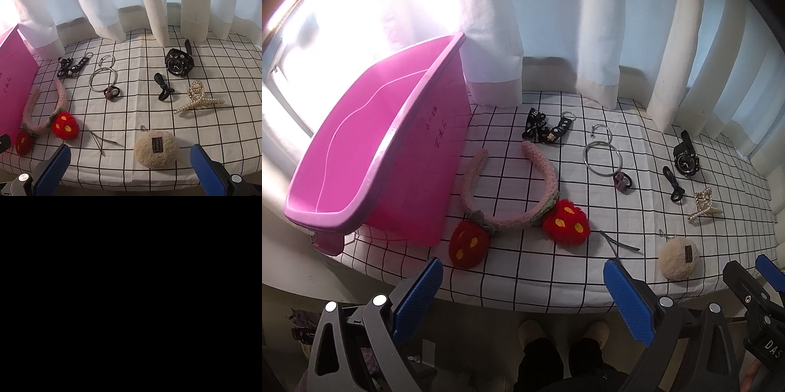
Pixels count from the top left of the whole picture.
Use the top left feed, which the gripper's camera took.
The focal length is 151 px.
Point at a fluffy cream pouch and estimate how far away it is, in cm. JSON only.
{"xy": [156, 152], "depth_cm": 22.5}
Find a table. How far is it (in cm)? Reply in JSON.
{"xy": [251, 136], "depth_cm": 23.4}
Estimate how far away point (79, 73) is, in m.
0.390
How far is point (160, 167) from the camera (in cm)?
22.8
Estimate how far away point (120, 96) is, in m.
0.331
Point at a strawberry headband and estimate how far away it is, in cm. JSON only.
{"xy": [65, 126], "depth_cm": 28.3}
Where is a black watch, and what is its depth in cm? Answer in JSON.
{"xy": [179, 62], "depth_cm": 29.8}
